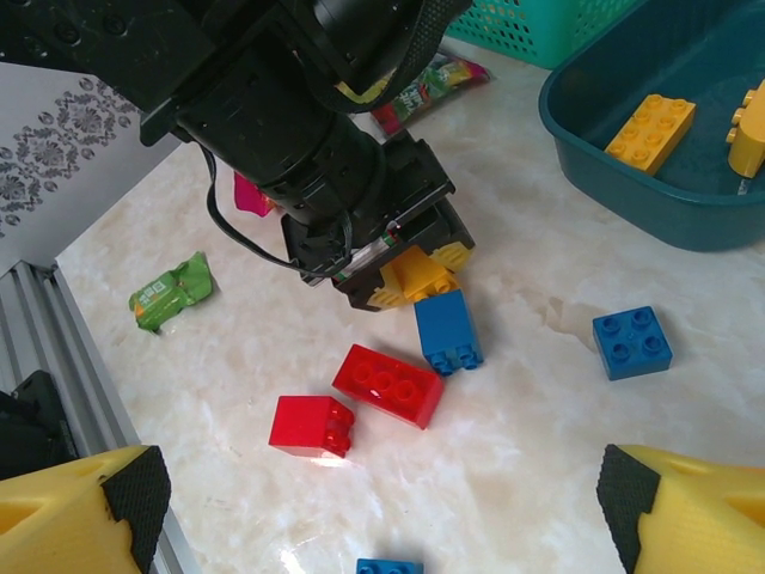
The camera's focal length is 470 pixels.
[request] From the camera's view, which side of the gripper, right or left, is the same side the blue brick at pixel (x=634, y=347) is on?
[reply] Right
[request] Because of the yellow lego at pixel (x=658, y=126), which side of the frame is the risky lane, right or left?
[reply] Right
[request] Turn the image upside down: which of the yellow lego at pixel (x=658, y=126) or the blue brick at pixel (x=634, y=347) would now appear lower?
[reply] The yellow lego
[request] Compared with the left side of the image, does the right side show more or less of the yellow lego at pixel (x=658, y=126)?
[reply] More
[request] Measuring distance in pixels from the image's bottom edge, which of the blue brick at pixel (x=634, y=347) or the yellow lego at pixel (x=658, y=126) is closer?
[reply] The blue brick
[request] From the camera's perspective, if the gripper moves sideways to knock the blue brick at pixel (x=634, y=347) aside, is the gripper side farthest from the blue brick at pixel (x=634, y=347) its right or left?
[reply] Left
